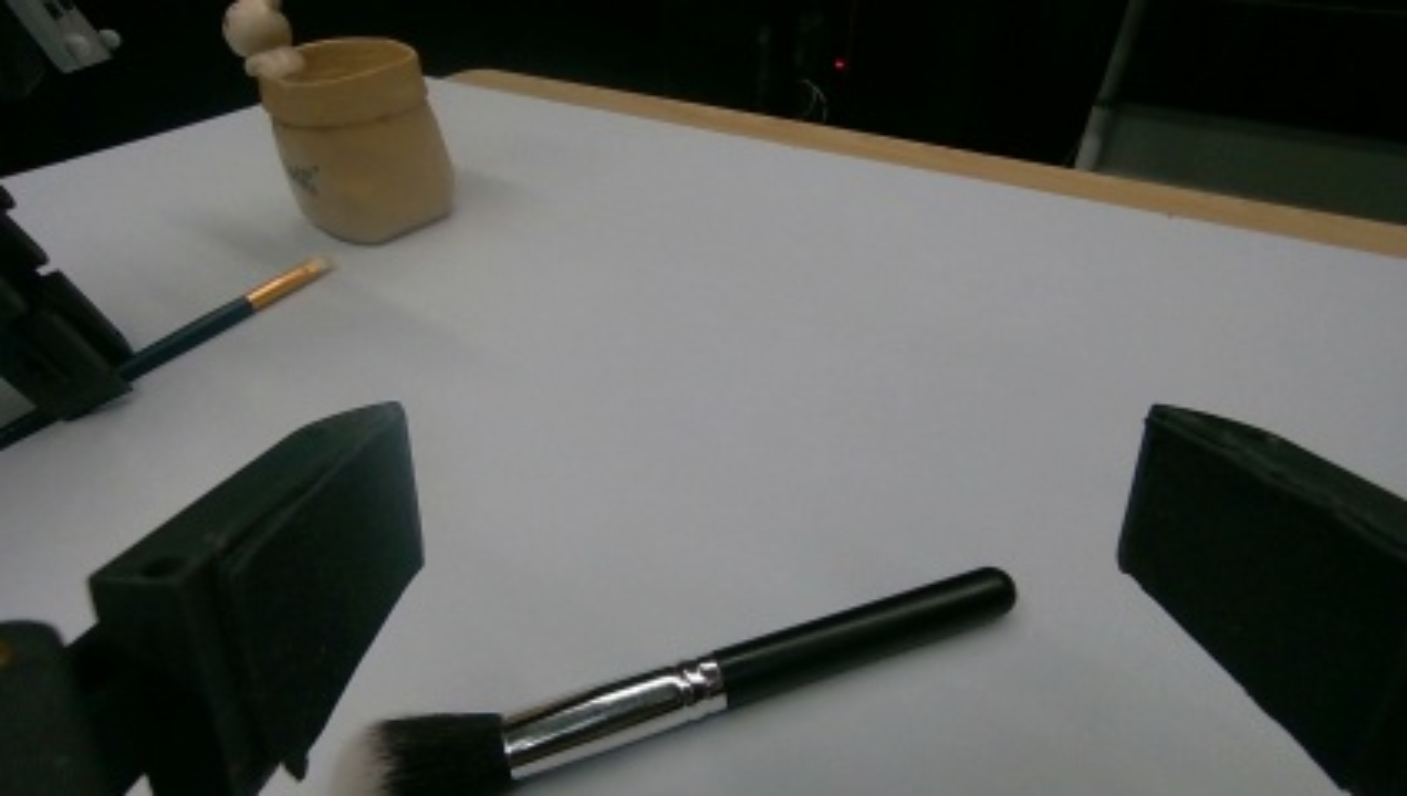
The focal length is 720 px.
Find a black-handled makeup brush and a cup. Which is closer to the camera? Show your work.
Black-handled makeup brush: at (452, 754), depth ≈ 13.8 cm
Cup: at (360, 140), depth ≈ 31.6 cm
Depths: 13.8 < 31.6
Closer to the camera: black-handled makeup brush
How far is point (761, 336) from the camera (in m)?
0.27
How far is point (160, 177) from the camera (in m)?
0.43
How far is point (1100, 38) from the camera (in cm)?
137.3
